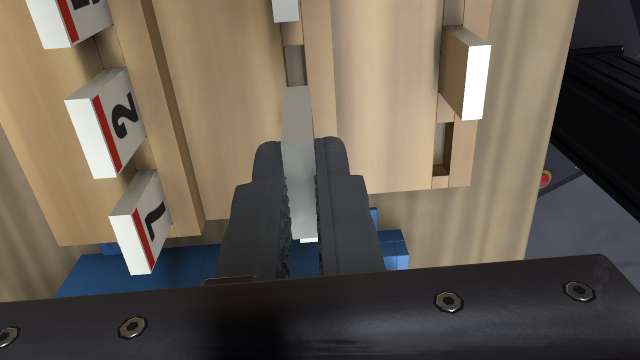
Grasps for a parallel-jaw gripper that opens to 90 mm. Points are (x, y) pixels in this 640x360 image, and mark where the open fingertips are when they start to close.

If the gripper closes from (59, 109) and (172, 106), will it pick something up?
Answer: Yes

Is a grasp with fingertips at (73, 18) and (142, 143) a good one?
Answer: No

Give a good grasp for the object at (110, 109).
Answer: [[66, 117], [169, 111]]

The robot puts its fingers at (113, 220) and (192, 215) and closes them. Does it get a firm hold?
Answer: Yes

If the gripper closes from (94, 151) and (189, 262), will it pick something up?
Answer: No

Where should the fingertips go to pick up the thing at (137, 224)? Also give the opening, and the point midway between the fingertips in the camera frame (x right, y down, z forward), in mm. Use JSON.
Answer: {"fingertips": [[86, 167], [203, 247]], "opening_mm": 74, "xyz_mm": [-92, 16, 238]}

